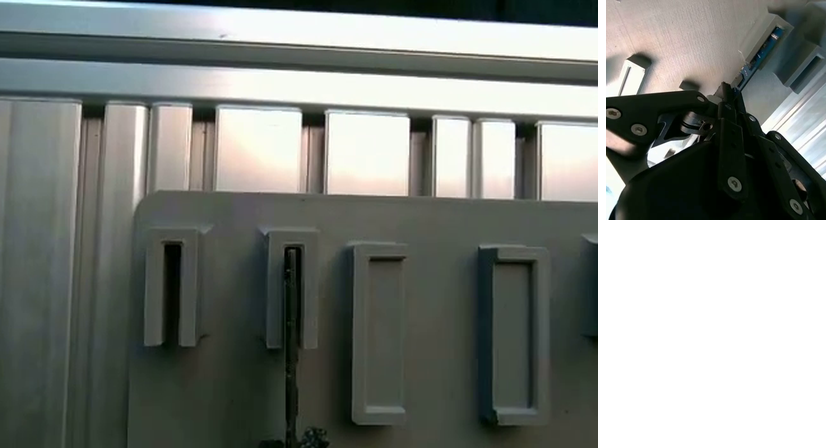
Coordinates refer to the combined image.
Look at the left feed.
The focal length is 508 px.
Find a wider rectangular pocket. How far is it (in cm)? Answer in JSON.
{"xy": [377, 333], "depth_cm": 16.5}
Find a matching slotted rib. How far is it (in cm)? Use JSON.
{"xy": [174, 295], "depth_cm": 16.0}
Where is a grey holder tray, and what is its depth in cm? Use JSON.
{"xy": [230, 441], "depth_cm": 17.0}
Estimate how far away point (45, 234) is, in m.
0.175
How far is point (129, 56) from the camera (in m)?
0.179
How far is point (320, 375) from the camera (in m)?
0.171
